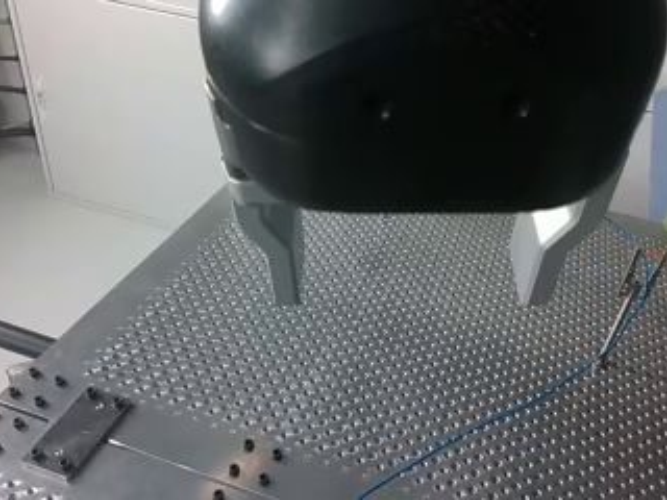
i need the depth for pixel 5,294
(in m)
1.80 m
What distance is pixel 46,221 from the camera at, in m?
2.08 m
What's the depth of pixel 128,353 in this frame, in m?
0.71 m
how far pixel 638,186 from pixel 23,223
(in m)
1.80 m
